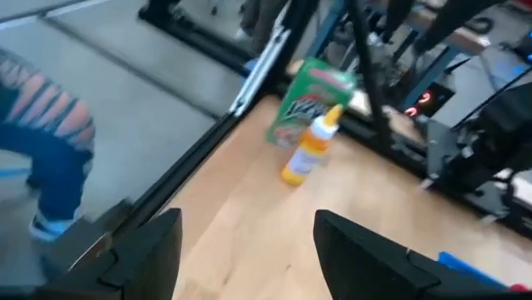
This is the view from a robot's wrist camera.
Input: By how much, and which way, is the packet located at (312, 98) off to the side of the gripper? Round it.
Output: right by 11 cm
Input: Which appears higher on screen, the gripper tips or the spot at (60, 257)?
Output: the gripper tips
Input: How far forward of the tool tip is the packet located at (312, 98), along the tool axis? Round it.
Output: ~32 cm
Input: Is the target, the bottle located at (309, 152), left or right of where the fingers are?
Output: right
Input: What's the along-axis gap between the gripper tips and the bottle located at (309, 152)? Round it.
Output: ~27 cm
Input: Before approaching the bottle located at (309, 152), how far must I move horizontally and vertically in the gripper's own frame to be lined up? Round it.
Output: right by 10 cm and down by 6 cm
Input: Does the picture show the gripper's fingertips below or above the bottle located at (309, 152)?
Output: below
